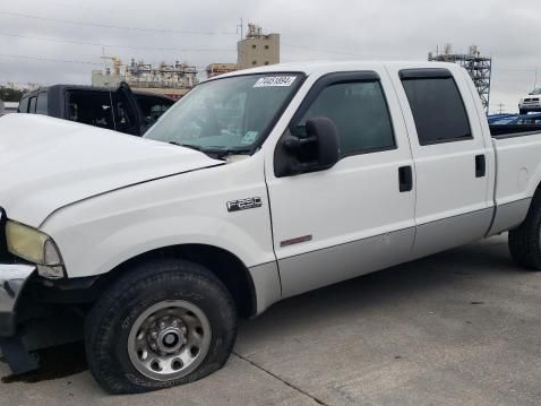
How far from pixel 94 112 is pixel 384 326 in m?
5.56

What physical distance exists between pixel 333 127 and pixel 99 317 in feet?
5.54

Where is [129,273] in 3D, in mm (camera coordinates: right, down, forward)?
(-756, 378, 3190)

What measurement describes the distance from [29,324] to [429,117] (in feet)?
10.1

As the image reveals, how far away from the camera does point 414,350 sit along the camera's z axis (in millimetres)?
3773

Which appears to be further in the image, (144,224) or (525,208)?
(525,208)

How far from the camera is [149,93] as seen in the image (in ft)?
30.2

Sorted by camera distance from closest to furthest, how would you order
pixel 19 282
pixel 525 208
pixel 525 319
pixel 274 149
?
pixel 19 282, pixel 274 149, pixel 525 319, pixel 525 208

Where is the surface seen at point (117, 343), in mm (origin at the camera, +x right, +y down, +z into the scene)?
(-811, 743, 3130)

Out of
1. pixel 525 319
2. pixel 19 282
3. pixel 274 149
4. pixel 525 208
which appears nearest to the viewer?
pixel 19 282

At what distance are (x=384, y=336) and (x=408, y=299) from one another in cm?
86

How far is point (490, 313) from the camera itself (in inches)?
174

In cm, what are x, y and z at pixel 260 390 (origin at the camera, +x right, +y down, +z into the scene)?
(-5, 106, 329)

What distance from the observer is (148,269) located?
10.5 ft

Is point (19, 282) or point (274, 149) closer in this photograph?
point (19, 282)

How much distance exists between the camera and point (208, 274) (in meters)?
3.39

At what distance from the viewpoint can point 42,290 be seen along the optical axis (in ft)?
10.5

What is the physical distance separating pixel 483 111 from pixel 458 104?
0.32 m

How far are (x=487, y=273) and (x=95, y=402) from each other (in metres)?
3.81

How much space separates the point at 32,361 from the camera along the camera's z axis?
3.35 metres

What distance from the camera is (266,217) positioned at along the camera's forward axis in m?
3.53

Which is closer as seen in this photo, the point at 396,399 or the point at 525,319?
the point at 396,399

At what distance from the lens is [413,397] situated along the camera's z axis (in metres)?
3.14
